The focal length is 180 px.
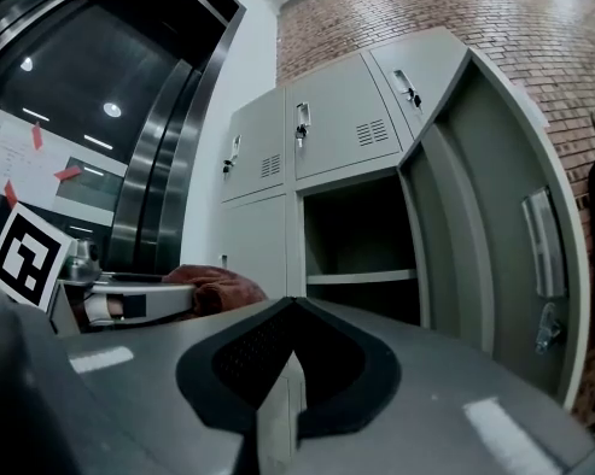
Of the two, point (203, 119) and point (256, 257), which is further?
point (203, 119)

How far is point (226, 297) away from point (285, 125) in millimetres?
528

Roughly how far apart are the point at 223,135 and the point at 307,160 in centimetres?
47.6

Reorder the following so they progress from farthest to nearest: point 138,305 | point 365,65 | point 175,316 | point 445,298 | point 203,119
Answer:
point 203,119
point 365,65
point 445,298
point 175,316
point 138,305

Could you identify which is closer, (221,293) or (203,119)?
(221,293)

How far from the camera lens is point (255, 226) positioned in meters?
0.492

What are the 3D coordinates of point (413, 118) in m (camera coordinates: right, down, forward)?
(0.264, -0.258, 0.314)

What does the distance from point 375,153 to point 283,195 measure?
24.7 cm

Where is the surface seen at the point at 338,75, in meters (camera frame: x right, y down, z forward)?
(0.130, -0.496, 0.424)

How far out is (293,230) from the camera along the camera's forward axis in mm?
430

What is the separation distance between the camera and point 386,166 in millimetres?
340

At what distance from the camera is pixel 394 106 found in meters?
0.337

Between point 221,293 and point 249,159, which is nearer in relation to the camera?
point 221,293

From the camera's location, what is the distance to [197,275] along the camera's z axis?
179mm

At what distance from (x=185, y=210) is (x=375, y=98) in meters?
0.630

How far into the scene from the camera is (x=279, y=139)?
499mm

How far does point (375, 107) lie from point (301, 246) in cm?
38.9

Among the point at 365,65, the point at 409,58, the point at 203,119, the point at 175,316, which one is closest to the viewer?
the point at 175,316

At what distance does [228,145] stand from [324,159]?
43.3 centimetres

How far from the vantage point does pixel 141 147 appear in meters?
0.534

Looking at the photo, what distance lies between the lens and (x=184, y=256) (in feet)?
1.653

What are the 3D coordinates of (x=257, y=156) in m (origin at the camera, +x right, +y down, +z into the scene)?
(-0.128, -0.257, 0.534)

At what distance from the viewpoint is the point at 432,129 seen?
0.195 metres
